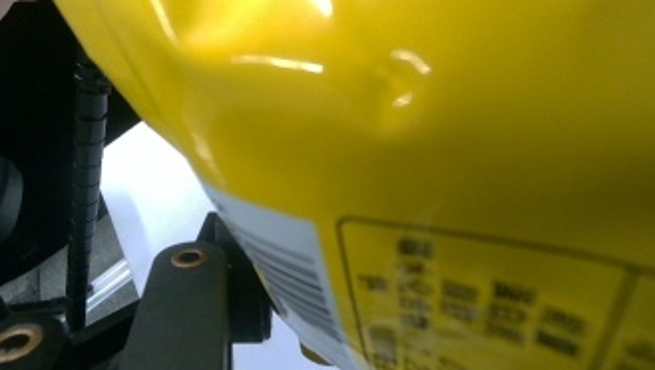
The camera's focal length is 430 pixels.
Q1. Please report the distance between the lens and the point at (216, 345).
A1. Maybe 6.4cm.

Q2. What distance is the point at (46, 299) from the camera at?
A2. Somewhere near 122.3cm.

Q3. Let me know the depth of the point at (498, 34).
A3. It's 4.1cm away.

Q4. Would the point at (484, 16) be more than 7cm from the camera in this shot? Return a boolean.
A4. False

